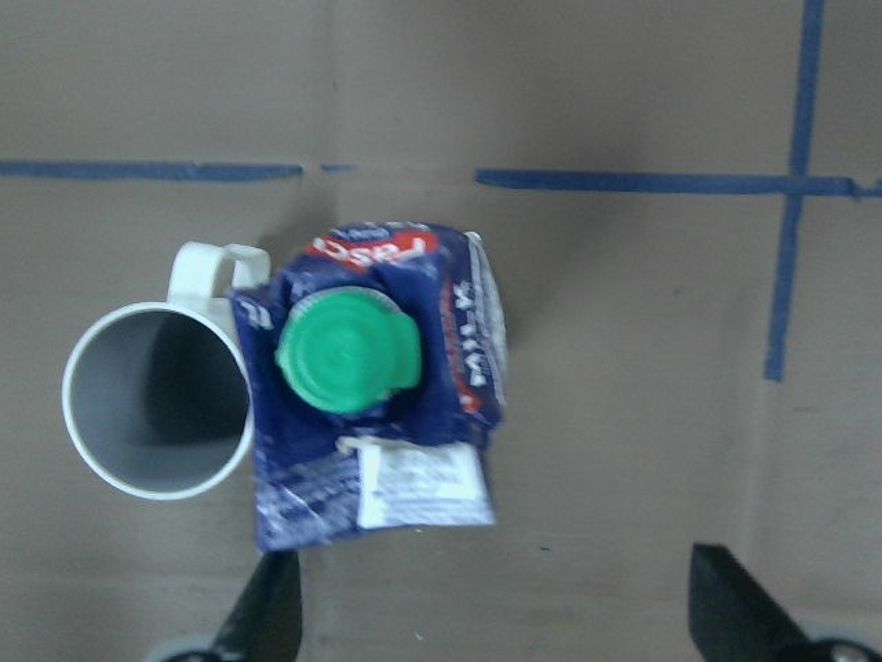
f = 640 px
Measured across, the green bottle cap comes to 3 centimeters.
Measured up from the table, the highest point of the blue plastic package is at 19 centimeters.
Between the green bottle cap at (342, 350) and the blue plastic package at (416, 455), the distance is 3 centimeters.
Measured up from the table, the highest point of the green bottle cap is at 19 centimeters.
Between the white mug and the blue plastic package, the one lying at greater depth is the white mug.
